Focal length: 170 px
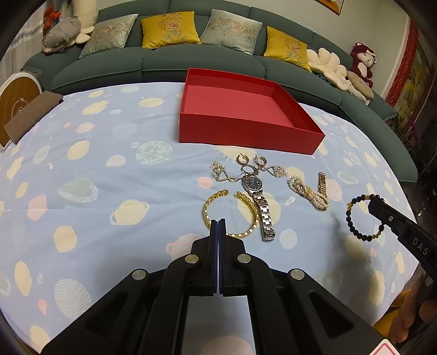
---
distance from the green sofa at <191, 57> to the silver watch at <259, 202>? 898 mm
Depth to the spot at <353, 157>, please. 329 mm
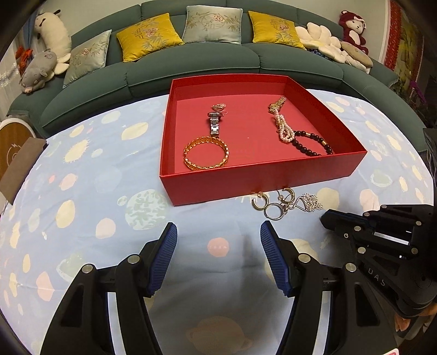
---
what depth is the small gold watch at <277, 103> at 283 mm
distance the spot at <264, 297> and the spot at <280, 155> 167 mm
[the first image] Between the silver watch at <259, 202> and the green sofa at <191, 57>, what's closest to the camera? the silver watch
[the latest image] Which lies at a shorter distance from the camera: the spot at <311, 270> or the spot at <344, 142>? the spot at <311, 270>
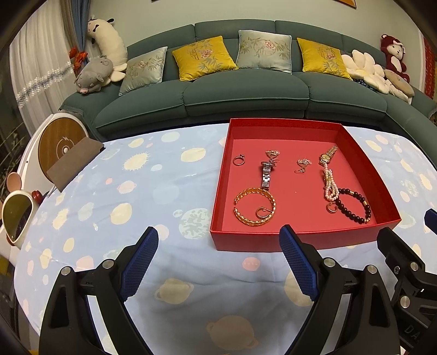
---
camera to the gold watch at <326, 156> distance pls 265 mm
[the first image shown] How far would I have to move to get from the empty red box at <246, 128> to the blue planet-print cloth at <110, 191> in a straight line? 194 mm
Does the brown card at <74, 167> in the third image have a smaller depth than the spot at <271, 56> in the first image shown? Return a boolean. true
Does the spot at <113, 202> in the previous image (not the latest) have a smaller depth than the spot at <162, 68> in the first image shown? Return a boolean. true
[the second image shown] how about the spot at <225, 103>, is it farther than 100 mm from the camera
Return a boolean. true
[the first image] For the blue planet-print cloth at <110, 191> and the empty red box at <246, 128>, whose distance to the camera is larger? the empty red box
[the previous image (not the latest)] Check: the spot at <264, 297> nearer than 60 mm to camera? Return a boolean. false
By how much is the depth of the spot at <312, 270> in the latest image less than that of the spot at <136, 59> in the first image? 595 mm
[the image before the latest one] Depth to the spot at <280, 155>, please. 209 mm
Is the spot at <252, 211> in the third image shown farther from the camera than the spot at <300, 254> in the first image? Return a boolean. true
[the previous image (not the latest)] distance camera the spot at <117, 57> 788 mm
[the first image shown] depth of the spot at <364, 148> 390 mm
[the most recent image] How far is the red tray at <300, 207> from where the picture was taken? 211 mm
